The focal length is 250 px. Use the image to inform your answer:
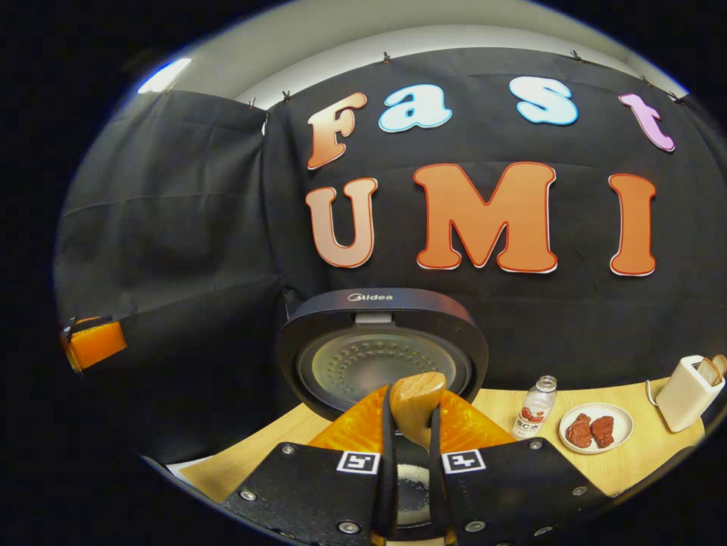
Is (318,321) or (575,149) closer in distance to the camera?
(318,321)

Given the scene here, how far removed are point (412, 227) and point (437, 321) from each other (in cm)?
51.5

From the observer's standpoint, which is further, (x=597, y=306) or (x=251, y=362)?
(x=251, y=362)

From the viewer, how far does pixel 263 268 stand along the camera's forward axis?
95.0cm

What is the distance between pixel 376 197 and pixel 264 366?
2.814 ft

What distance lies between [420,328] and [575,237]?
1.767 ft

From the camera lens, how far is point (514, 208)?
495mm

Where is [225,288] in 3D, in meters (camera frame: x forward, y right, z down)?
(0.786, -0.515, 0.059)

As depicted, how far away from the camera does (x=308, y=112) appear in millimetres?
819

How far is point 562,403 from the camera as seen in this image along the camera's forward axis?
38.3cm

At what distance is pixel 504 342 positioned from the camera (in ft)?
1.83

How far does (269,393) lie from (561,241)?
1.22m

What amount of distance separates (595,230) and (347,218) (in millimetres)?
744

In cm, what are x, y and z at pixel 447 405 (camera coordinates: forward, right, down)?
(10.5, 4.1, 8.1)

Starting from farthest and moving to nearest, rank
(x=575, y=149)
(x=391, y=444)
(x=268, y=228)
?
(x=268, y=228) > (x=575, y=149) > (x=391, y=444)

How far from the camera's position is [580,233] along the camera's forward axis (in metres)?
0.41

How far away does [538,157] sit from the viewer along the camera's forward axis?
1.407ft

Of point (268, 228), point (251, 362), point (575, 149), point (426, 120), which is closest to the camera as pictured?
point (575, 149)

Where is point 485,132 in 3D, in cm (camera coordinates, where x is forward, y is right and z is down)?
(49.2, 30.6, -44.4)

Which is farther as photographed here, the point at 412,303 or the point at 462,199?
the point at 462,199

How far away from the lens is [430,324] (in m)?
0.19

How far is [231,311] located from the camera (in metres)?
0.79

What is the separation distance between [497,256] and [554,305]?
217mm
